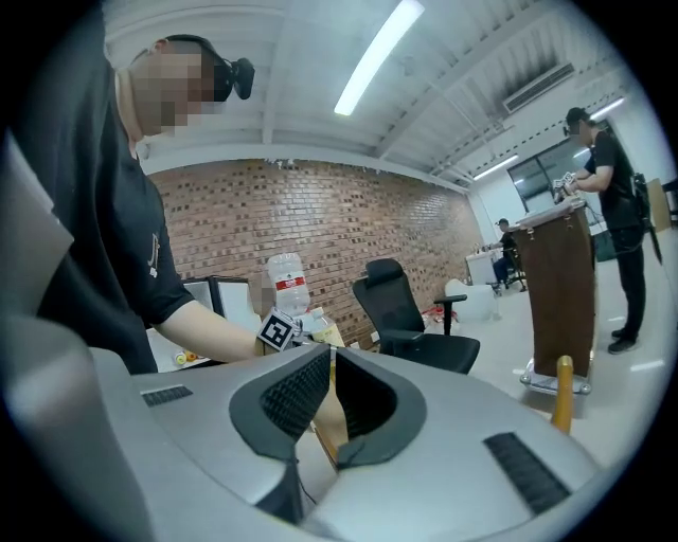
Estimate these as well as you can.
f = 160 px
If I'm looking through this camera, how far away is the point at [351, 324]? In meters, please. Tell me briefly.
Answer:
Maybe 1.53 m.
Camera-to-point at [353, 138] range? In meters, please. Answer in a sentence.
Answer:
I'd estimate 1.98 m.
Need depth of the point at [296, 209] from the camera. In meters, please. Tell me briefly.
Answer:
Depth: 1.52 m.
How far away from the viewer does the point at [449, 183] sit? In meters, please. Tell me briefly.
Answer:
3.11 m, roughly.
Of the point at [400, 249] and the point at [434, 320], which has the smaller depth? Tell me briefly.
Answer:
Closer: the point at [434, 320]
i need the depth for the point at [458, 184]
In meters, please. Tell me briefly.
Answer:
Around 3.47 m.
